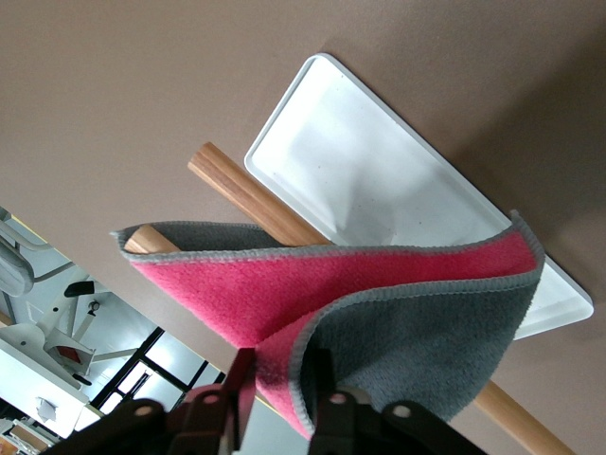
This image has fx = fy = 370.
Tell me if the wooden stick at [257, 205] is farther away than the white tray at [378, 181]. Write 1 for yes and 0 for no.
0
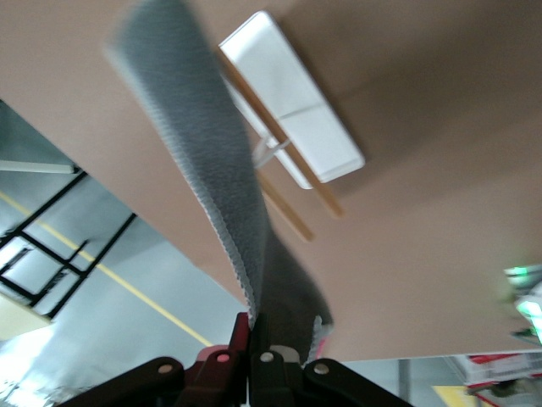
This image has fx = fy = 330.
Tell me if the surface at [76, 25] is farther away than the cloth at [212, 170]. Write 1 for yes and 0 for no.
1
